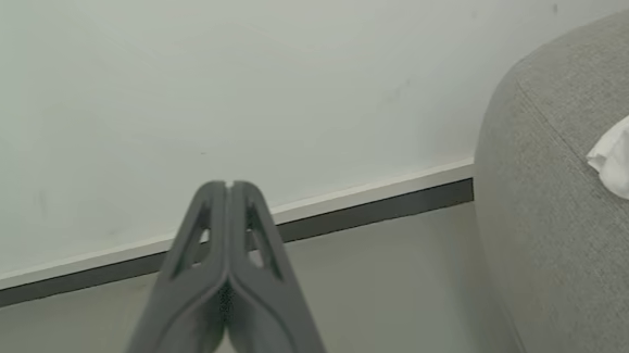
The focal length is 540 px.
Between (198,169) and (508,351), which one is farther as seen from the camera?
(198,169)

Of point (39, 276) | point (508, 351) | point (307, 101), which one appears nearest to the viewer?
point (508, 351)

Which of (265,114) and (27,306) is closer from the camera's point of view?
(265,114)

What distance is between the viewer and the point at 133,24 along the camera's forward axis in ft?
2.11

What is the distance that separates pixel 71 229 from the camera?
0.83m

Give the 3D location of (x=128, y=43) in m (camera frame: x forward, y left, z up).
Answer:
(0.657, 0.241, 0.172)

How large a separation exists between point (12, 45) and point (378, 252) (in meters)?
0.58

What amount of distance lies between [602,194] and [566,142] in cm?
5.2

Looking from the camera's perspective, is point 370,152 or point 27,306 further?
point 27,306

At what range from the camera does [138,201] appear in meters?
0.80

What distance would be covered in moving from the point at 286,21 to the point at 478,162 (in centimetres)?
29.5

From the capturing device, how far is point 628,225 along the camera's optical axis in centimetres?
29.7

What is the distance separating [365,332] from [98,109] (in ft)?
1.52

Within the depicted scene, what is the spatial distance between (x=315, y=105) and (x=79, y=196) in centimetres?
39.2

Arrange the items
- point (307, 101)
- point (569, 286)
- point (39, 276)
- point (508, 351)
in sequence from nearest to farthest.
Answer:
point (569, 286) < point (508, 351) < point (307, 101) < point (39, 276)

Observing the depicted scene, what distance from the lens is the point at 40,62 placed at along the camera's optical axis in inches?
26.10

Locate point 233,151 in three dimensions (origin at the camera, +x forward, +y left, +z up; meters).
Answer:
(0.757, 0.119, 0.036)

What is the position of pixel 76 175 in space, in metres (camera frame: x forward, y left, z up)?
(0.767, 0.363, 0.002)

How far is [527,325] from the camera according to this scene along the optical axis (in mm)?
422

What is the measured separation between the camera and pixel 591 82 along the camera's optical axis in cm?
37.8

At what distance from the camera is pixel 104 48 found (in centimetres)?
65.8

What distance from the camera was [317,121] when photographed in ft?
2.42

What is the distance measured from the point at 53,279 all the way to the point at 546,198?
81.1 cm
